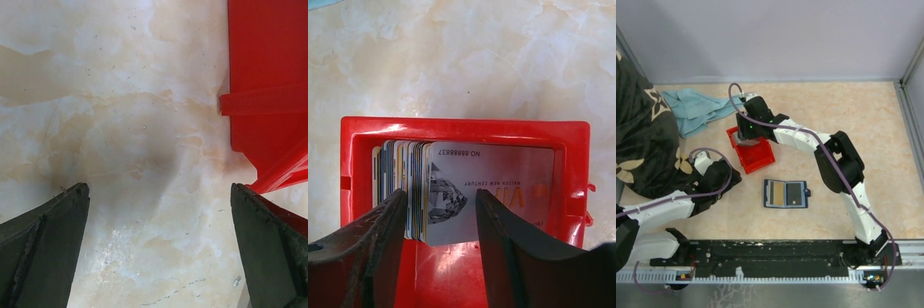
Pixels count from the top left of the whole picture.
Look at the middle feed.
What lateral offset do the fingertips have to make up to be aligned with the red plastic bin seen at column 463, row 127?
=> 1.0cm right
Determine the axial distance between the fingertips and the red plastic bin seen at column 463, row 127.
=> About 1.1cm
